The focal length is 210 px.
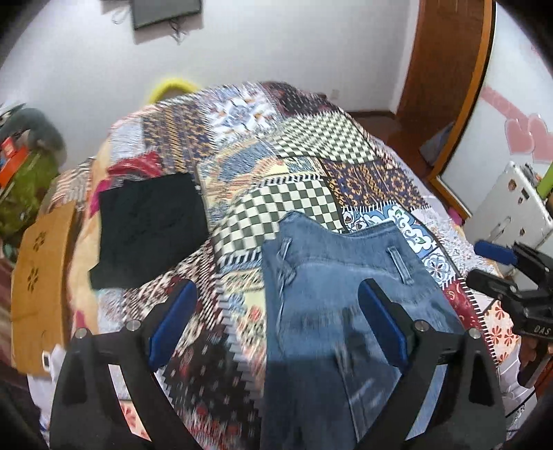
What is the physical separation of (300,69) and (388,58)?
98.1 centimetres

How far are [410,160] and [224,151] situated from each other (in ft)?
4.983

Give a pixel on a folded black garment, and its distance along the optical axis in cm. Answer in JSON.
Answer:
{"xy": [149, 232], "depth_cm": 36.2}

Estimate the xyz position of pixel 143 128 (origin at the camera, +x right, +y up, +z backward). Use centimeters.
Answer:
(-38.1, 26.8, -47.6)

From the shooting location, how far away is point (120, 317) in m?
0.254

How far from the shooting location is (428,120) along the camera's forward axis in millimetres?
1483

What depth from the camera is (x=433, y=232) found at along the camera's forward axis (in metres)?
0.329

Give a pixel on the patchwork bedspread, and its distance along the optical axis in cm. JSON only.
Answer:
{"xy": [311, 152], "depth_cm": 39.3}

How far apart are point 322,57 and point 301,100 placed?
1.149 meters

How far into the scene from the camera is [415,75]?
136.2 cm

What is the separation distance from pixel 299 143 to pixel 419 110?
2003mm

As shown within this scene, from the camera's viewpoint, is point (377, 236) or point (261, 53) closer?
point (377, 236)

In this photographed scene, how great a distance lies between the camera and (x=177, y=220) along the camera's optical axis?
37.3cm

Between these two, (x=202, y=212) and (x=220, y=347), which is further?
(x=202, y=212)

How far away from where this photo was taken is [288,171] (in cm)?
34.3

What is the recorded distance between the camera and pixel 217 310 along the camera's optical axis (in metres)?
0.203

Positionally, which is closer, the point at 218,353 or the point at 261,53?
the point at 218,353

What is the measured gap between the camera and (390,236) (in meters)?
0.227

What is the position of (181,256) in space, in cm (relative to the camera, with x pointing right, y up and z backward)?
(-16.2, -5.7, -33.1)
